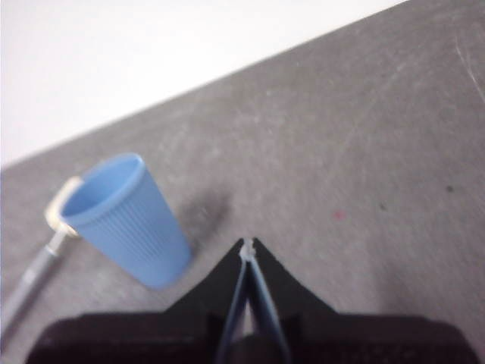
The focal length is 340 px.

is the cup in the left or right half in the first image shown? left
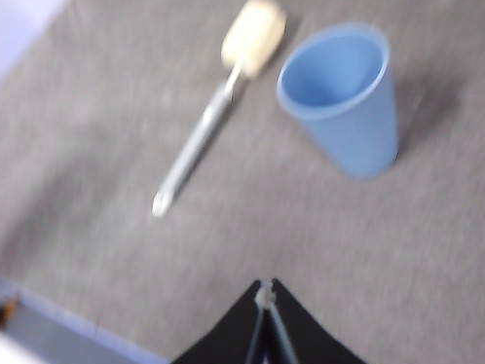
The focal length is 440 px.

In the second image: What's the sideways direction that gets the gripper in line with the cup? right
